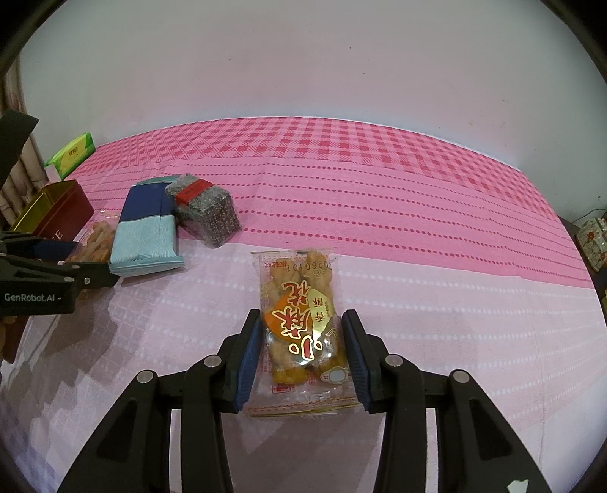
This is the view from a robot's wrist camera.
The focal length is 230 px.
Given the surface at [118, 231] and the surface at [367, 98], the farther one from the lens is the surface at [367, 98].
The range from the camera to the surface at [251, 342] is 0.088 m.
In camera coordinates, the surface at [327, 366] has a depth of 0.096 m.
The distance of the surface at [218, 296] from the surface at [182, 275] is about 0.034 m.
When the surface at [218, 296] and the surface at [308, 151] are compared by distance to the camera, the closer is the surface at [218, 296].
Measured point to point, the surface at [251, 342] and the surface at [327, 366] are 0.036 m apart.
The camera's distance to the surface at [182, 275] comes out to 0.146 m.
